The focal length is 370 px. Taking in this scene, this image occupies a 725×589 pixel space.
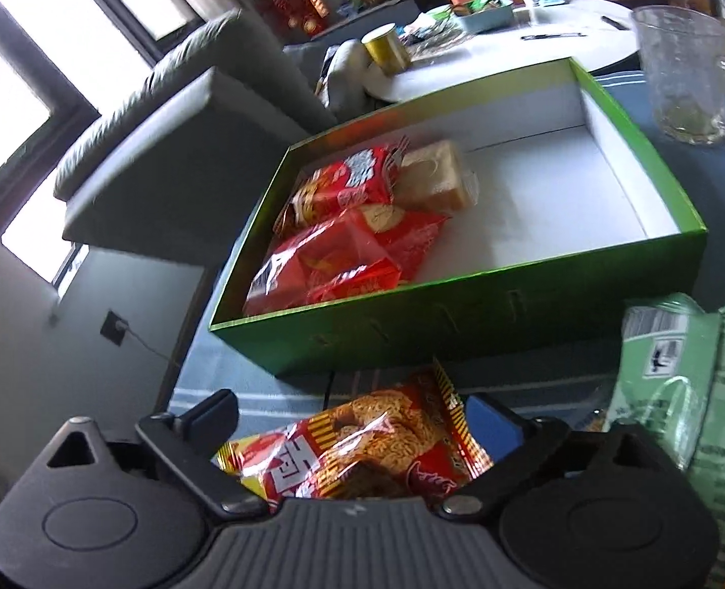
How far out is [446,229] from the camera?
10.20 inches

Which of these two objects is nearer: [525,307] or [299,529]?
[299,529]

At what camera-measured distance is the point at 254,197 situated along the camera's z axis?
0.65 metres

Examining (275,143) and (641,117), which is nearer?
(641,117)

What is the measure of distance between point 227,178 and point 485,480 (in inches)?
23.82

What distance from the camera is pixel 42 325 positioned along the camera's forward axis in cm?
72.7

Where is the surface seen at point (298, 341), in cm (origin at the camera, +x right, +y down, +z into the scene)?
(-3.6, 2.7, 21.0)

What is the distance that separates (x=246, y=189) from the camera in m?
0.61

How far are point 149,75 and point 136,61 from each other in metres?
1.28

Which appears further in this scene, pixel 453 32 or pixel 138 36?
pixel 138 36

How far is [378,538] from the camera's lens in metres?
0.05

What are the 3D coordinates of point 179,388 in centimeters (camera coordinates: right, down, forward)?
(-16.7, 8.6, 30.8)

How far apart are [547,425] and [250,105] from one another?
52.9 cm

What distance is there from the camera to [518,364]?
0.18m

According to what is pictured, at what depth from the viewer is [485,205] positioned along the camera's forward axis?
255 millimetres

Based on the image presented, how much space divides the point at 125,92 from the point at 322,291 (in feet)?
5.51

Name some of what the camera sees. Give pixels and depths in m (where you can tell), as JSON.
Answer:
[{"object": "white round table", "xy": [526, 46], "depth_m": 0.594}, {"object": "glass mug", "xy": [682, 71]}, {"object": "pale bread pack", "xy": [430, 177], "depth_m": 0.264}]

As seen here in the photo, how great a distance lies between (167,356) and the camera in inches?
43.67
